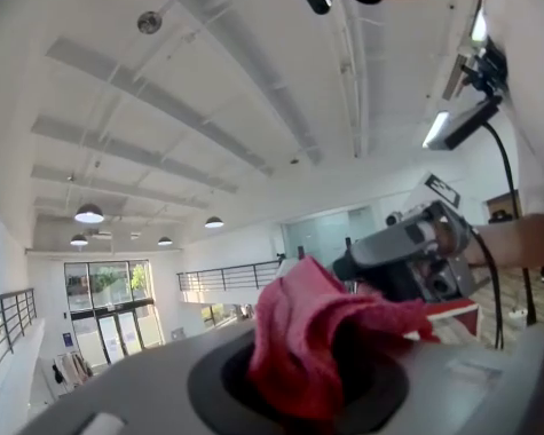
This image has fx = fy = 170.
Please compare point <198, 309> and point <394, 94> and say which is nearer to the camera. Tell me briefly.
From the camera's viewpoint, the closer of point <198, 309> and point <394, 94> is point <394, 94>.

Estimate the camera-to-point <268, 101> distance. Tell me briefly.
The depth of point <268, 101> is 2.21 meters.

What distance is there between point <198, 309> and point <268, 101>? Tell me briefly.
Taking depth into account, point <198, 309> and point <268, 101> are 7.73 meters apart.

